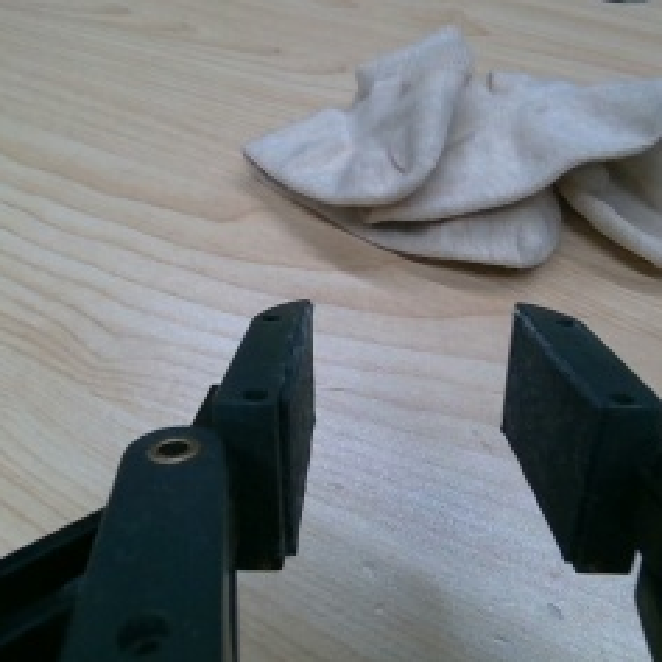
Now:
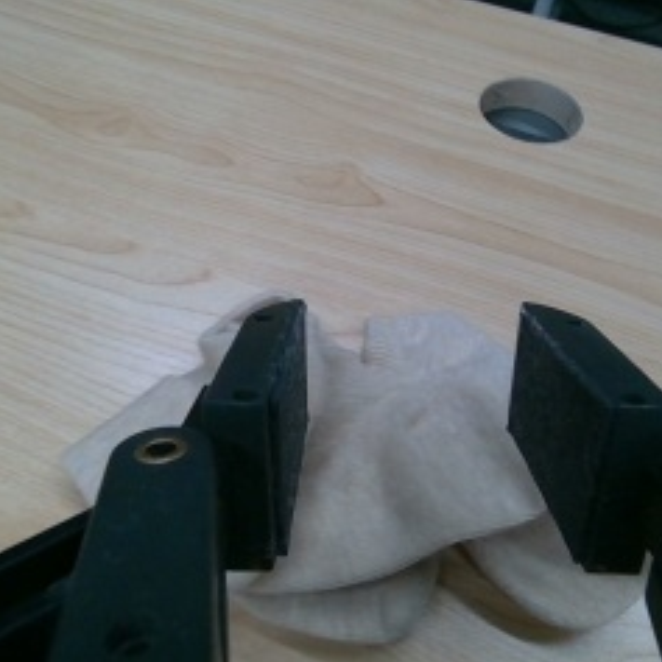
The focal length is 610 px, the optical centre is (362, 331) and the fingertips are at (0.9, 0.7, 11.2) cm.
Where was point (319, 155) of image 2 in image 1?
[430, 3]
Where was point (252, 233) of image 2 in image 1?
[378, 46]
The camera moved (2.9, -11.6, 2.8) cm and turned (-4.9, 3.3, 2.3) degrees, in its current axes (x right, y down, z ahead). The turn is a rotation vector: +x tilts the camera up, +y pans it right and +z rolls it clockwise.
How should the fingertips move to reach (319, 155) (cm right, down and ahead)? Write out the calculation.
Match in image 1: (430, 3)
Lens distortion: small
Corrected for the turn = (430, 3) rotated by (4.9, -3.3, -2.3) degrees = (382, -68)
Parallax in y = -68 - 155 = -223 px
Pixels from centre = -68 - 331 = -399 px
Depth = (focal length · move down - pixels from centre · move ahead) / parallax = (610 · (-11.6) - (-399) · 2.8) / (-223) = (-7076 - (-1117.2)) / (-223) = -5958.8 / (-223) = 26.7 cm
Right of the camera = (x - centre x) · depth / focal length = (319 - 362) · 26.7 / 610 = -1.9 cm
Down from the camera = (y - centre y) · depth / focal length = (155 - 331) · 26.7 / 610 = -7.7 cm
From the fingertips = (right, down, depth) - fingertips = (-1.9, -7.7, 26.7) - (0.9, 0.7, 11.2) = (-2.8, -8.4, 15.5) cm
Between the fingers? no
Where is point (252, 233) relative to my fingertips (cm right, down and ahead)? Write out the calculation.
Match in image 1: (378, 46)
Lens distortion: small
Corrected for the turn = (378, 46) rotated by (4.9, -3.3, -2.3) degrees = (330, -20)
Parallax in y = -20 - 233 = -253 px
Pixels from centre = -20 - 331 = -351 px
Depth = (focal length · move down - pixels from centre · move ahead) / parallax = (610 · (-11.6) - (-351) · 2.8) / (-253) = (-7076 - (-982.8)) / (-253) = -6093.2 / (-253) = 24.1 cm
Right of the camera = (x - centre x) · depth / focal length = (252 - 362) · 24.1 / 610 = -4.3 cm
Down from the camera = (y - centre y) · depth / focal length = (233 - 331) · 24.1 / 610 = -3.9 cm
From the fingertips = (right, down, depth) - fingertips = (-4.3, -3.9, 24.1) - (0.9, 0.7, 11.2) = (-5.2, -4.6, 12.9) cm
Between the fingers? no
